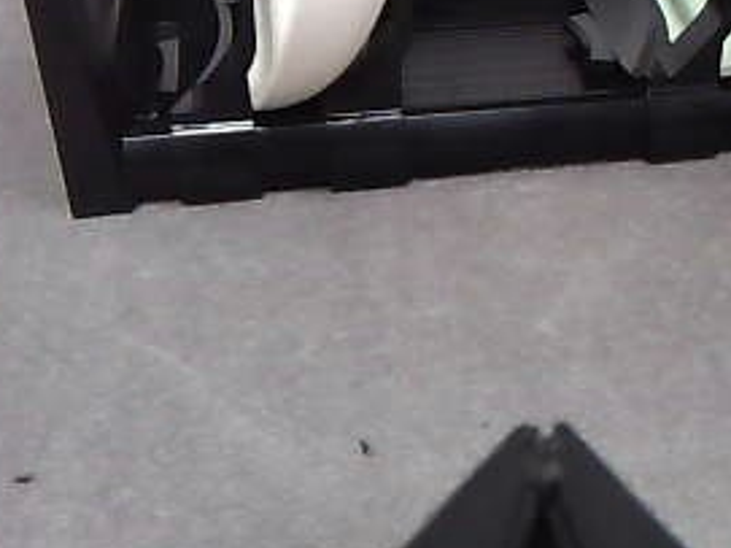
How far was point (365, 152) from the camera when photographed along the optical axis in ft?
1.19

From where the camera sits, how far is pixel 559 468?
117 mm

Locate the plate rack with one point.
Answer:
(468, 82)

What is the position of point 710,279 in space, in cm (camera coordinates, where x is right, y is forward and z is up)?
(9.4, 32.5, -0.2)

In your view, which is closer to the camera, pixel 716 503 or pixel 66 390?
pixel 716 503

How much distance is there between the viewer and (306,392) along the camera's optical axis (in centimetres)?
29.9

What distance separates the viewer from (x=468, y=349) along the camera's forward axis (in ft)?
1.01

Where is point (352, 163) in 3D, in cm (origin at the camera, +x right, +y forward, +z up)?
(-0.4, 36.2, 3.3)

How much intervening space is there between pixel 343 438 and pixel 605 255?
97 millimetres

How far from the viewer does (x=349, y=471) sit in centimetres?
27.9

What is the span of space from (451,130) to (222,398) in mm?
112

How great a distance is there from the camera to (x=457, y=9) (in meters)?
0.45

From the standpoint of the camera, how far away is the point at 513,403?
292 mm

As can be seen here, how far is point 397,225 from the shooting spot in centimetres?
35.2

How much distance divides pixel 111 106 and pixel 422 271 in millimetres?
97

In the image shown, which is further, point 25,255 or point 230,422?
point 25,255

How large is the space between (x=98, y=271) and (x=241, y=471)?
0.286 feet
